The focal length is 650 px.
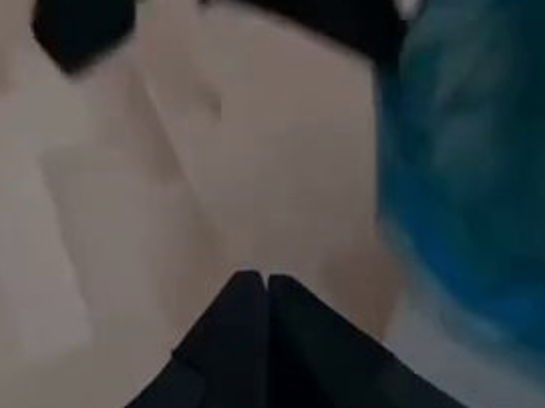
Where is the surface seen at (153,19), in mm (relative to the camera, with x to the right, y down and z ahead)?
(-88, -137, 475)

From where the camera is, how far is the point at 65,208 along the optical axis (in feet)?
1.305

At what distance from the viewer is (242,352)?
0.076 metres

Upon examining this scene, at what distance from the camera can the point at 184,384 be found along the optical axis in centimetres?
6.8

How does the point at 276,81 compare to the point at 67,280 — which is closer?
the point at 67,280

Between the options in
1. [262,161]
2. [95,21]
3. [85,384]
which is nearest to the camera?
[95,21]

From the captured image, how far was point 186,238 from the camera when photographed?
0.390 m

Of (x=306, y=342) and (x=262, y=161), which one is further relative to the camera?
(x=262, y=161)

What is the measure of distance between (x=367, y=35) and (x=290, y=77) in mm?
214

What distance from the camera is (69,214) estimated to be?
0.396 metres

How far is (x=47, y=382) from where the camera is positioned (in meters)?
0.346

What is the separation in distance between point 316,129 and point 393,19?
0.624ft

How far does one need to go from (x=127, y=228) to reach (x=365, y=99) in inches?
6.95

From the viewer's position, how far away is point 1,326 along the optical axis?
14.20 inches

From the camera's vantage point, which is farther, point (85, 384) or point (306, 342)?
point (85, 384)

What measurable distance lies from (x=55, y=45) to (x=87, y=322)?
20.2cm

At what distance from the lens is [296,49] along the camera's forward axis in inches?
18.15

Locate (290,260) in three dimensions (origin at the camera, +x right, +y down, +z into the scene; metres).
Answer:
(0.009, 0.032, 0.384)

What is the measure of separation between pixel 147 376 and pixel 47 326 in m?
0.066

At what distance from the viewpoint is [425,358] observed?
357 millimetres

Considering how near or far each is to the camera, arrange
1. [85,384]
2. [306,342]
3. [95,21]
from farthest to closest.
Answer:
[85,384] → [95,21] → [306,342]

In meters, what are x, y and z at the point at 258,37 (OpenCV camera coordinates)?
(-0.011, -0.119, 0.466)

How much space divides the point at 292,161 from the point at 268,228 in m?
0.049
